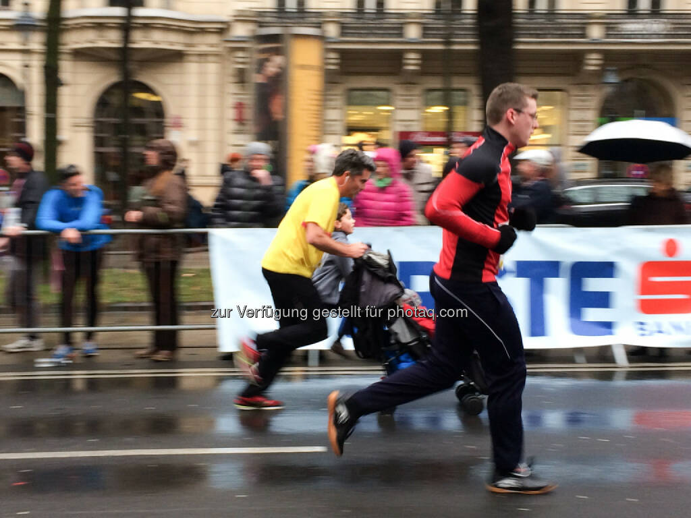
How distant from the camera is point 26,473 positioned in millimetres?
5000

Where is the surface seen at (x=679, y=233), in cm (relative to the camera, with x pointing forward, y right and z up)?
(837, 308, 23)

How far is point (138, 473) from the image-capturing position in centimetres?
496

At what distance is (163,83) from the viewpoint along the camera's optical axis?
84.9ft

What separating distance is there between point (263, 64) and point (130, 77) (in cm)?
1250

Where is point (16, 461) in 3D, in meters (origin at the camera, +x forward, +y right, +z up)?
(5.24, -1.90, -1.17)

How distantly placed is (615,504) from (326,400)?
8.98 feet

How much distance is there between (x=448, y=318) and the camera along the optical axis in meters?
4.84

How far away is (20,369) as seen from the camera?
8070 millimetres

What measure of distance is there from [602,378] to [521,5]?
69.1 feet

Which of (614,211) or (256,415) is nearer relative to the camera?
(256,415)

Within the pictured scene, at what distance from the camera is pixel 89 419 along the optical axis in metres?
6.25

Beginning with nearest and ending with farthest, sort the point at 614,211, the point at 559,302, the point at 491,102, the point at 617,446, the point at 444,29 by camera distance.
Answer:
the point at 491,102 → the point at 617,446 → the point at 559,302 → the point at 614,211 → the point at 444,29

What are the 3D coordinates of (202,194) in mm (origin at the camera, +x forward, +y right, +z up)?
(25656, -4035, 1822)

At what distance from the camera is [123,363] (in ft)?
27.3

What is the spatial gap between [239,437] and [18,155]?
16.5ft

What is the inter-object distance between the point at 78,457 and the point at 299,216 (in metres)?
2.06

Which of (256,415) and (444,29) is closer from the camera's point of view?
(256,415)

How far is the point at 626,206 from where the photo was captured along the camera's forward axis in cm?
999

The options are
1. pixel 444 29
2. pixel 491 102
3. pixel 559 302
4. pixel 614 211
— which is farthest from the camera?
pixel 444 29

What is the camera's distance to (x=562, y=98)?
88.0ft

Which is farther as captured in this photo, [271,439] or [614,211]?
[614,211]

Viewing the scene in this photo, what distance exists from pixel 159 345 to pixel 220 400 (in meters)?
2.06
